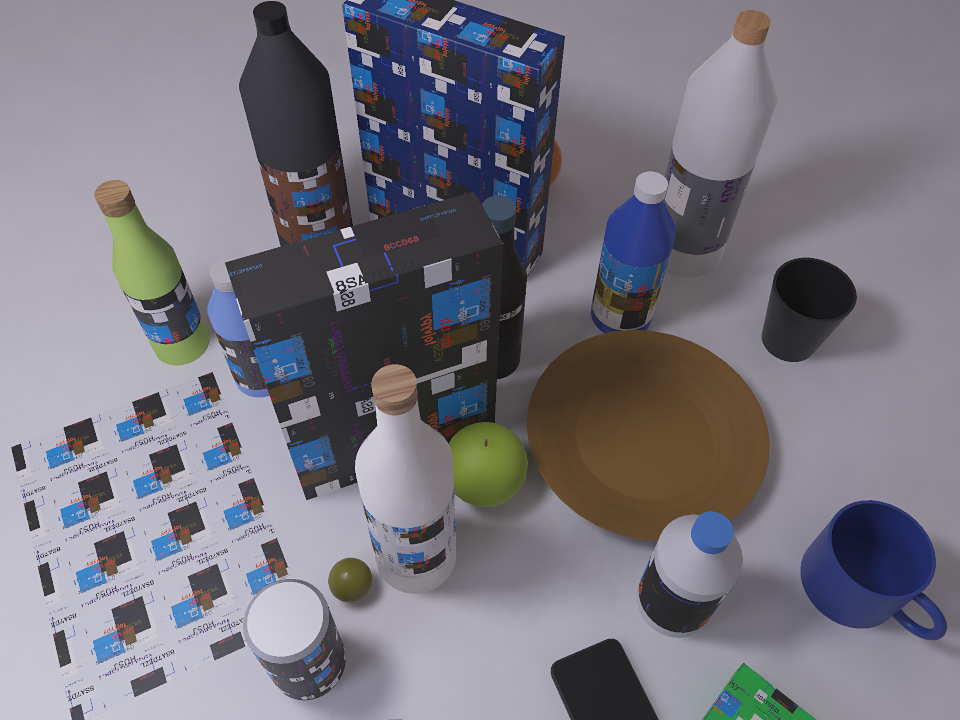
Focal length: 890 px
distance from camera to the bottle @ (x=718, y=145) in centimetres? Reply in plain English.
The depth is 87.0 cm.

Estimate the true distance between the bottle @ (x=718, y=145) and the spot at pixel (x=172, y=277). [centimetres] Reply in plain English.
It comes to 54.8 cm.

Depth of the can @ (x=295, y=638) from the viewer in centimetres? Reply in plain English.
67.4 cm from the camera.

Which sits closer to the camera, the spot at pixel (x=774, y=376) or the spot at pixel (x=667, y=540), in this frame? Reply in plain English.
I'd say the spot at pixel (x=667, y=540).

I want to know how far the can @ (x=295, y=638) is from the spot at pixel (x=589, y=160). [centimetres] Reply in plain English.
They're about 72.0 cm apart.

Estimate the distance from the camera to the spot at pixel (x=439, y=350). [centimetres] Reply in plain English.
75.2 cm from the camera.

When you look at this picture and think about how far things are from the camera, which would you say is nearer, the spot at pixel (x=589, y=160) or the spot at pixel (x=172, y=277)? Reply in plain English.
The spot at pixel (x=172, y=277) is nearer the lens.

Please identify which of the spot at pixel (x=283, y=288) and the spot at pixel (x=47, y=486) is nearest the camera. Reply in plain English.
Should be the spot at pixel (x=283, y=288).

